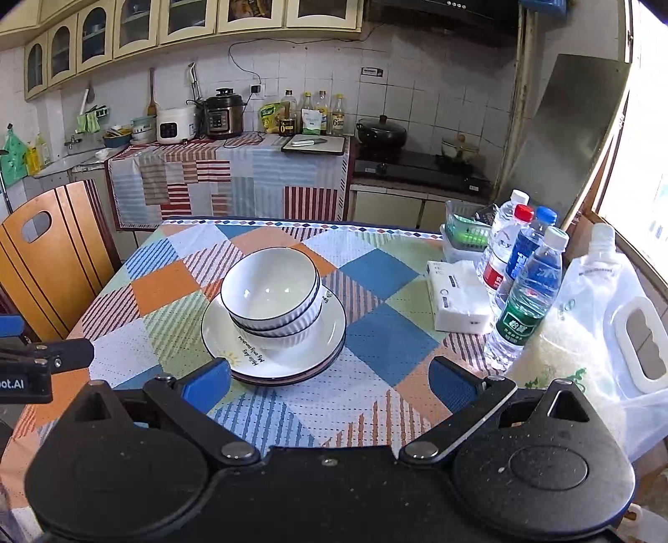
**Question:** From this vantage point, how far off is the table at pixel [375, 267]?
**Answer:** 603 mm

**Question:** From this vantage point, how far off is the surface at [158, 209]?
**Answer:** 1456 mm

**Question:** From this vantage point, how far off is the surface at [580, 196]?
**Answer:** 630 mm

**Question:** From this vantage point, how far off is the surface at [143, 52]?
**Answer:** 1057 mm

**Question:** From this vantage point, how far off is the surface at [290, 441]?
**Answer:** 325 mm

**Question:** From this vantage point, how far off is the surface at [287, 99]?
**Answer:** 1410 mm

